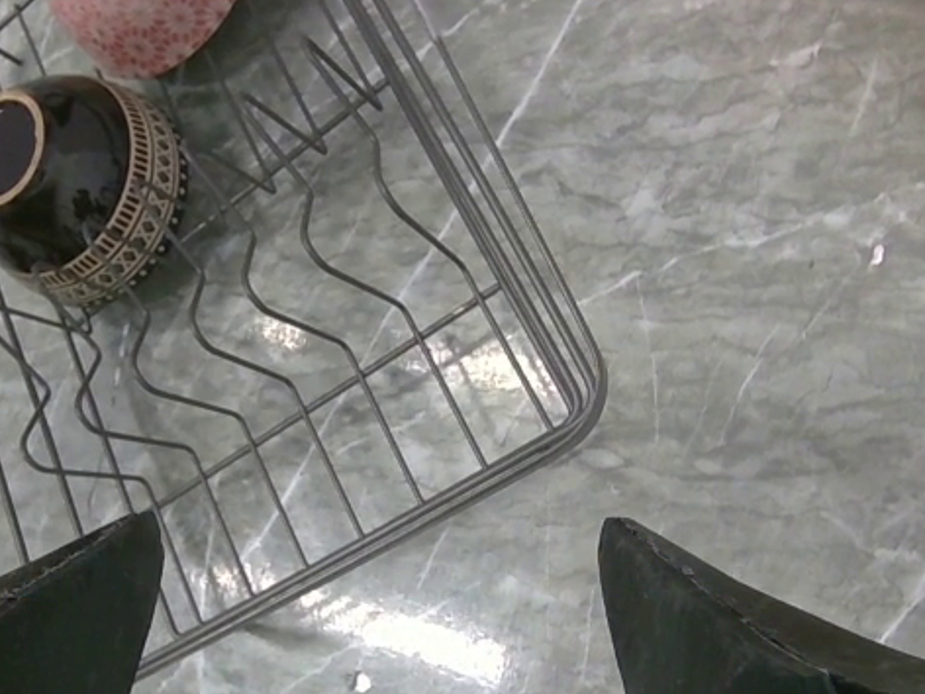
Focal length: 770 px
Relative to the jaws, the side-to-side position of the pink patterned bowl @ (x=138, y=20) is 116 mm to the left.
The approach-axis offset between the TCP and the pink patterned bowl is 279 mm.
